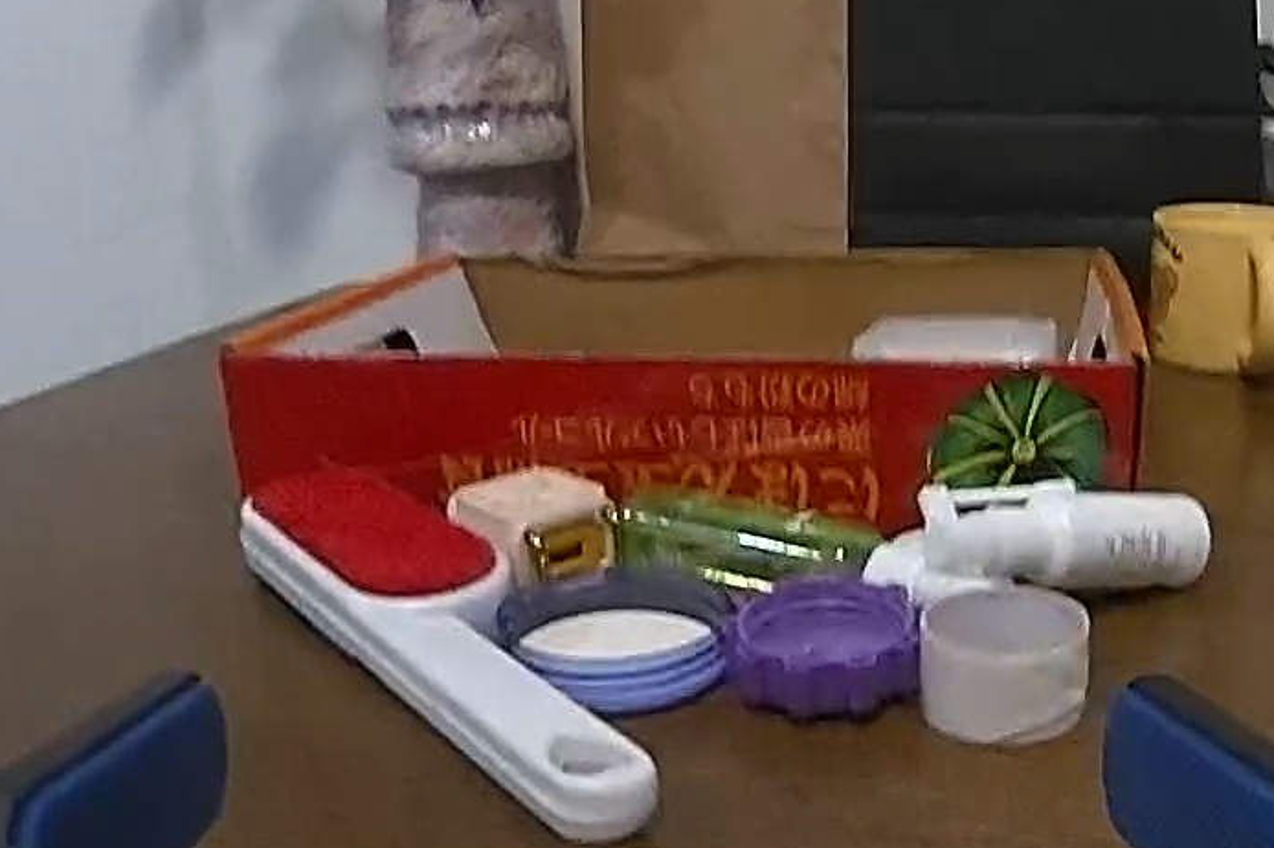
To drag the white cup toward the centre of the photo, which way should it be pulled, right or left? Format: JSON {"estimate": "left"}
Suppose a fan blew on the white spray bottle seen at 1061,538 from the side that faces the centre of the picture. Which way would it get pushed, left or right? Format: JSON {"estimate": "right"}
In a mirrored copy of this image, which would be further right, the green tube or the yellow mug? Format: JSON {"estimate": "the green tube"}
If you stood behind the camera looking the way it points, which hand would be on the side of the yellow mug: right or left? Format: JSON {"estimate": "right"}
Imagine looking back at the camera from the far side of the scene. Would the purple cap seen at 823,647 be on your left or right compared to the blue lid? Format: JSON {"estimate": "left"}
